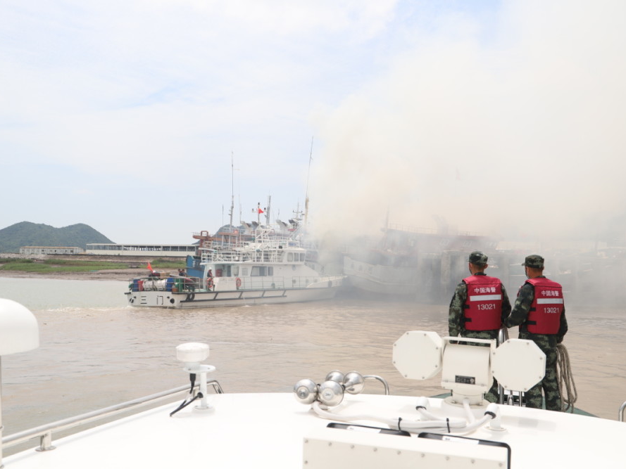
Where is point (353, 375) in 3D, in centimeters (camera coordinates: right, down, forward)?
(29, 103, 373)

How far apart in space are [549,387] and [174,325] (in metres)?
17.3

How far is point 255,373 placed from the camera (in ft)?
35.1

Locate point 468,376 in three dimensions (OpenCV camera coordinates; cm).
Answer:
(102, 94, 339)

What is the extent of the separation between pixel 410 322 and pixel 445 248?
77.2ft

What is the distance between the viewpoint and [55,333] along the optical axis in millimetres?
16629

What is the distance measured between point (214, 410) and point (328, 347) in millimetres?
11478

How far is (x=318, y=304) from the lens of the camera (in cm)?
3016

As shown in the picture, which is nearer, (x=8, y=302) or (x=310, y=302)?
(x=8, y=302)

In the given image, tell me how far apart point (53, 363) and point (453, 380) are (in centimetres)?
1082

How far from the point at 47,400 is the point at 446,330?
15083 mm

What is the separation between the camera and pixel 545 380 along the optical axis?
442 cm

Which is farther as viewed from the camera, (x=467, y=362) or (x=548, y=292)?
(x=548, y=292)

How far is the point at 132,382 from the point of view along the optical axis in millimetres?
9756

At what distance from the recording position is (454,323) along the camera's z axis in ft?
14.6

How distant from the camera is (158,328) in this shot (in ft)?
61.7

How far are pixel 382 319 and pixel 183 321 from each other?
9.03 metres

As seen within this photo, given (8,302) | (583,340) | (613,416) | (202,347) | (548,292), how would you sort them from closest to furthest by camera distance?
(8,302), (202,347), (548,292), (613,416), (583,340)

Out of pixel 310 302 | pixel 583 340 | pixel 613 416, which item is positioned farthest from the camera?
pixel 310 302

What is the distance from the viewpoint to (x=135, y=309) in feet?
83.9

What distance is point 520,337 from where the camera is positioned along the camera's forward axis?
4.71m

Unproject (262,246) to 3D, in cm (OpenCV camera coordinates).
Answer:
(-299, 71, 2992)
